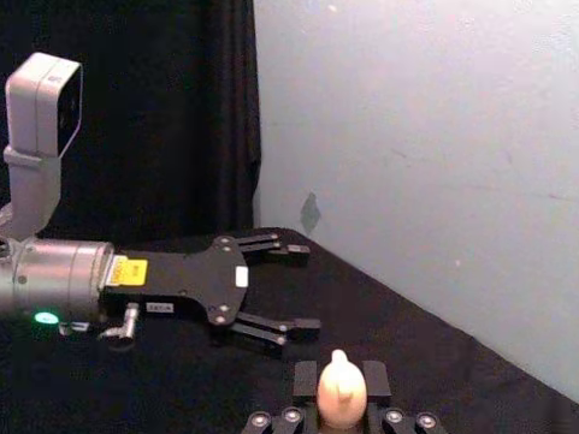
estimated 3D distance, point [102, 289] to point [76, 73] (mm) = 142
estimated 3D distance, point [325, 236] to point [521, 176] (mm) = 389
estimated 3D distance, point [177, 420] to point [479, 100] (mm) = 417
